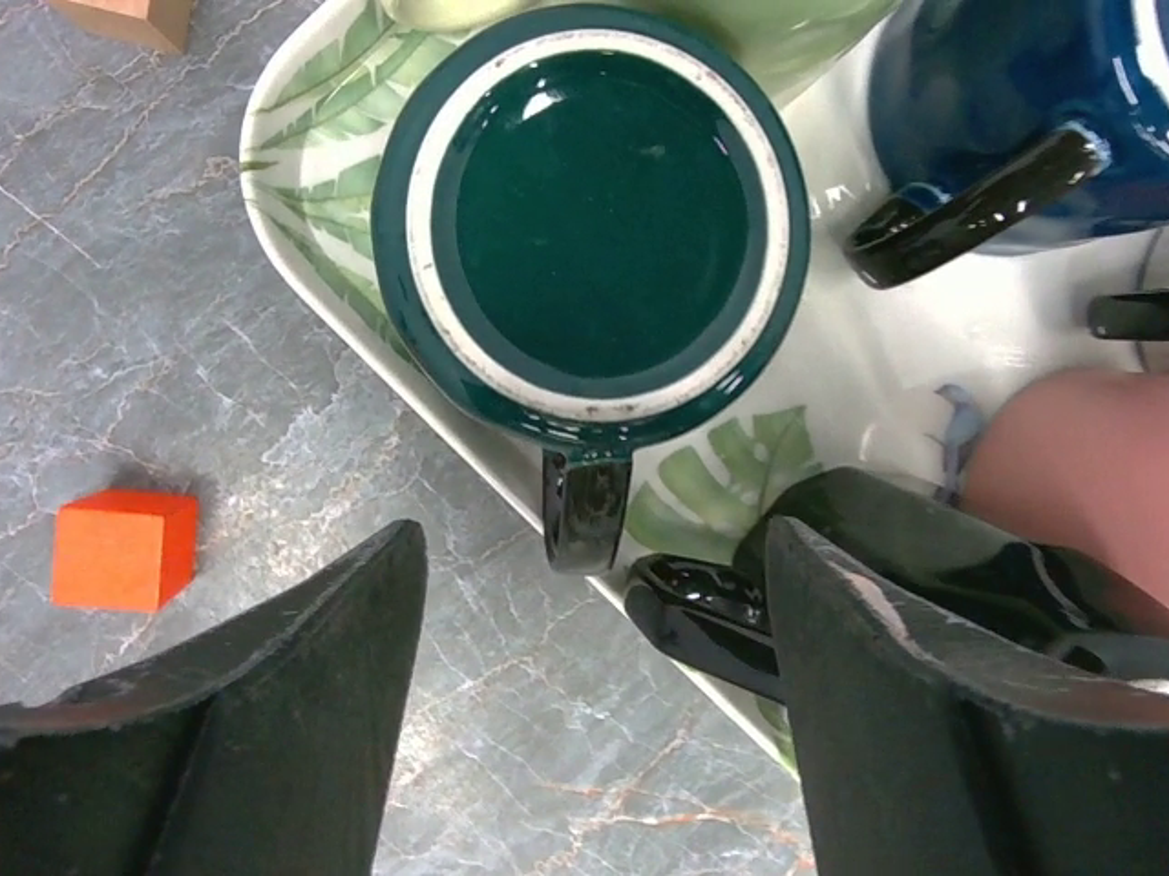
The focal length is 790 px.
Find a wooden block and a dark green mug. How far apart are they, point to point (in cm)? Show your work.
Wooden block: pixel (125, 542), depth ≈ 19.5 cm
Dark green mug: pixel (592, 223), depth ≈ 14.2 cm
Difference in the image plane ≈ 13.4 cm
Depth difference = 19.5 - 14.2 = 5.3 cm
Distance = sqrt(difference in the image plane^2 + depth difference^2) = sqrt(13.4^2 + 5.3^2) = 14.4 cm
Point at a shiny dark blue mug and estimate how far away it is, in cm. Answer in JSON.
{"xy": [1082, 119], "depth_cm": 16.4}
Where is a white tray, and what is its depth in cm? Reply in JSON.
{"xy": [974, 327], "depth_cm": 24.5}
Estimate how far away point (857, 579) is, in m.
0.109
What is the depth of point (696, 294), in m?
0.145
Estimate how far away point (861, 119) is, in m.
0.232
